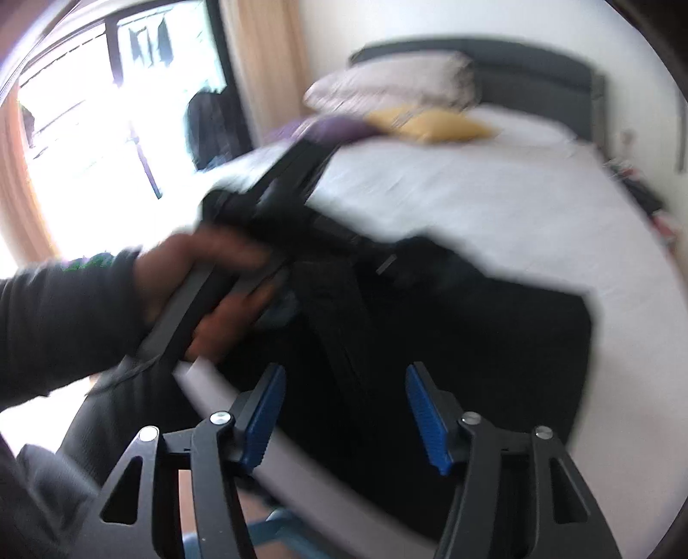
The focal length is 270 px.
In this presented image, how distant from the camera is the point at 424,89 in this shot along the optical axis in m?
1.072

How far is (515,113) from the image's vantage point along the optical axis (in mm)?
1159

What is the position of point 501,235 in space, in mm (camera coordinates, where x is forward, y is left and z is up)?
(361, -249, 101)

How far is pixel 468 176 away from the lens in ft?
1.843

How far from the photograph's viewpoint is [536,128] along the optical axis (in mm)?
980

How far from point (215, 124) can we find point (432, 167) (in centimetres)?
169.0

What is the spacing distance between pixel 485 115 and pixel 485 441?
1.786 metres

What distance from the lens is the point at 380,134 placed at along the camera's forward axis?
0.988 m

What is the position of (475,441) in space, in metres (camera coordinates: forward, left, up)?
(0.066, -0.041, -0.044)

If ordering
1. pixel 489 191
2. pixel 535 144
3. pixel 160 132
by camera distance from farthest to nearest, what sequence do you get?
pixel 160 132, pixel 535 144, pixel 489 191

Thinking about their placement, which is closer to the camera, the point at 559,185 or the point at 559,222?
the point at 559,222

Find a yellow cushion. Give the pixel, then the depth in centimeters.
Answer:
[426,125], 79.0 centimeters

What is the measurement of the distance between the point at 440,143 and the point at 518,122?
827 millimetres

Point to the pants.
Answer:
(473, 344)

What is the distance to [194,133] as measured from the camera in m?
1.428

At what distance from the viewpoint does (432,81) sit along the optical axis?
102.3 cm

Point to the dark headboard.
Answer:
[495,56]

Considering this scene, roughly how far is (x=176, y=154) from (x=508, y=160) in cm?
264.5

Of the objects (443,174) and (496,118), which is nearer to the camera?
(443,174)

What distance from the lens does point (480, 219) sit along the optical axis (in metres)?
0.403
